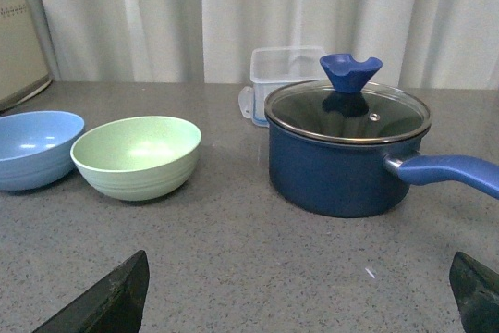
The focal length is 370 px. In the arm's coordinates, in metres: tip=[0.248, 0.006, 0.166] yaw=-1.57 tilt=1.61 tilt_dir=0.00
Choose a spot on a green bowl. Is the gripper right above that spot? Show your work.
Green bowl: pixel (137, 157)
Where the gripper would land: below the picture
Gap right in the picture: about -0.162 m
Gap up in the picture: about 0.323 m
Picture right, in the arm's axes = (cos(yaw), sin(yaw)) = (cos(-1.57), sin(-1.57)) = (0.001, -1.000)
Picture up, in the arm's axes = (-sin(yaw), cos(yaw)) = (1.000, 0.001)
Move = gap right * picture right + gap up * picture up = -0.162 * (0.001, -1.000) + 0.323 * (1.000, 0.001) = (0.323, 0.162) m
New position = tip + move = (0.248, 0.006) + (0.323, 0.162) = (0.571, 0.168) m
Distance to move = sqrt(0.323^2 + 0.162^2) = 0.361 m
Lined up (within 0.02 m)? 0.361 >= 0.02, so no
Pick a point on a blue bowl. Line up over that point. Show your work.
Blue bowl: pixel (30, 155)
Where the gripper would land: below the picture
Gap right in the picture: about -0.241 m
Gap up in the picture: about 0.254 m
Picture right, in the arm's axes = (cos(yaw), sin(yaw)) = (cos(-1.57), sin(-1.57)) = (0.001, -1.000)
Picture up, in the arm's axes = (-sin(yaw), cos(yaw)) = (1.000, 0.001)
Move = gap right * picture right + gap up * picture up = -0.241 * (0.001, -1.000) + 0.254 * (1.000, 0.001) = (0.254, 0.241) m
New position = tip + move = (0.248, 0.006) + (0.254, 0.241) = (0.502, 0.247) m
Distance to move = sqrt(0.254^2 + 0.241^2) = 0.350 m
Lined up already (within 0.02 m)? 0.350 >= 0.02, so no
